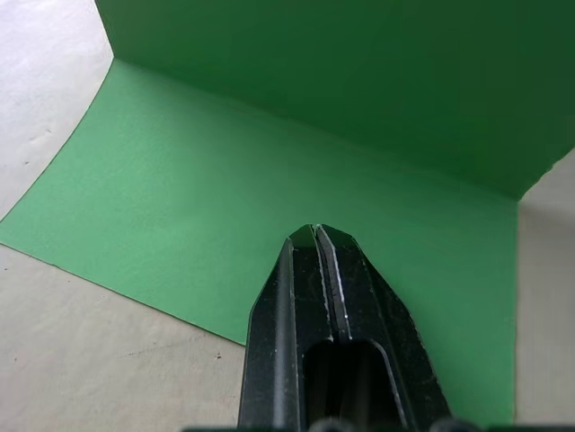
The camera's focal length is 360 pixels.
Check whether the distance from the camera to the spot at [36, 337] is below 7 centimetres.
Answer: No
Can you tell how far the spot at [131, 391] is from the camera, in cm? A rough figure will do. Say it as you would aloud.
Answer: Eight centimetres
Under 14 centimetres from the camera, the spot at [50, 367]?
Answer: Yes
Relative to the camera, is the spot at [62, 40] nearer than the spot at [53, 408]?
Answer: No
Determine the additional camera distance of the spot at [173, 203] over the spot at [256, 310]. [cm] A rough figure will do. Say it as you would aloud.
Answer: Four centimetres
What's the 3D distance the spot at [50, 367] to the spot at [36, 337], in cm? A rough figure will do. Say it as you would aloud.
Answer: One centimetre
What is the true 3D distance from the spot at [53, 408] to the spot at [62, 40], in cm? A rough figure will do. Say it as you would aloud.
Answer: Fifteen centimetres
